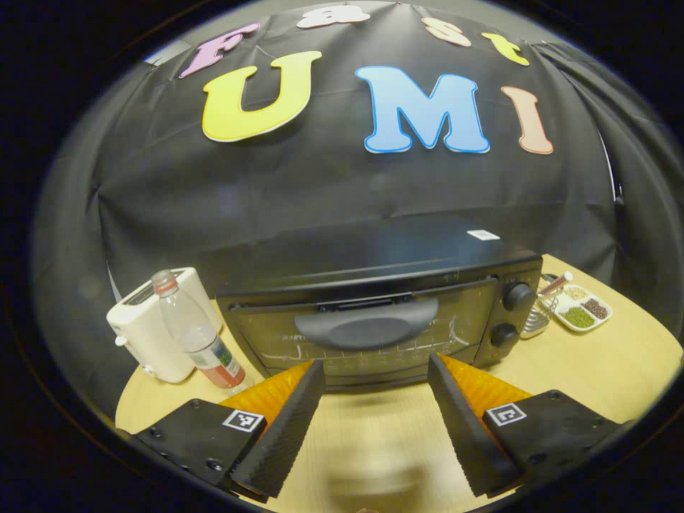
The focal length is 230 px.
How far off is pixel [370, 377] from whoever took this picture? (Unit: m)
About 0.220 m

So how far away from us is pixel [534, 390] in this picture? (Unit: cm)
About 16.5 cm

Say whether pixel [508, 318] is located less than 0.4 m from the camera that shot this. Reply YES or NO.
YES

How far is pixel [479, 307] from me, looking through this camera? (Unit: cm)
About 17.4 cm

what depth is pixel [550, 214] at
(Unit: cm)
About 56.1 cm

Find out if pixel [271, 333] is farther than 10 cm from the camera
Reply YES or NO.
YES

